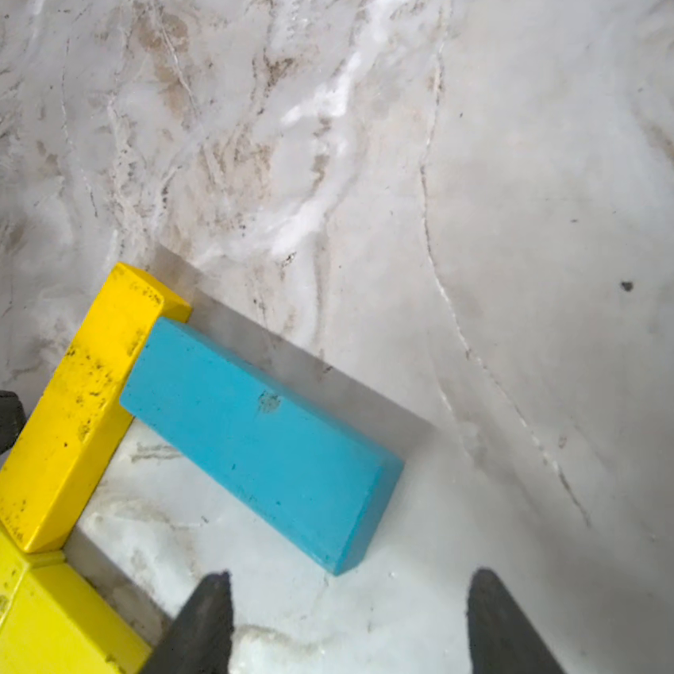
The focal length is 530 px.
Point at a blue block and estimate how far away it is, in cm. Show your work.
Location: (305, 471)
Endpoints: (228, 489), (289, 392)
Apparent span = sqrt((289 - 228)^2 + (489 - 392)^2) = 115 px
Real span ≈ 3.0 cm
Distance from the camera = focal length * real span / apparent span = 530 * 3.0 / 115 = 13.8 cm
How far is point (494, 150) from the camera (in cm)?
15.4
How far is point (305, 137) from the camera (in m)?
0.184
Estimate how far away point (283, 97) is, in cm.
19.3
